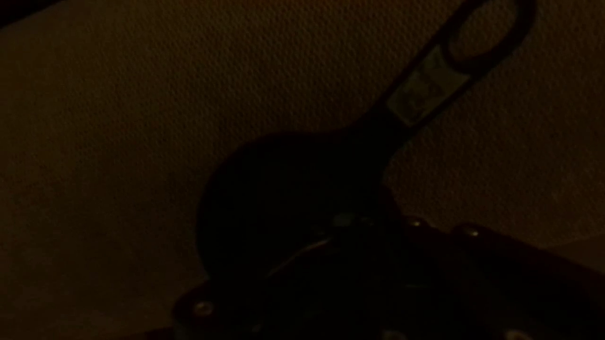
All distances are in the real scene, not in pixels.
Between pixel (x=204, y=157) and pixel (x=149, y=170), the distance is 0.03 m.
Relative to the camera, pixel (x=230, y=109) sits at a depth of 0.18 m.
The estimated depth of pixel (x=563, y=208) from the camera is 0.19 m.
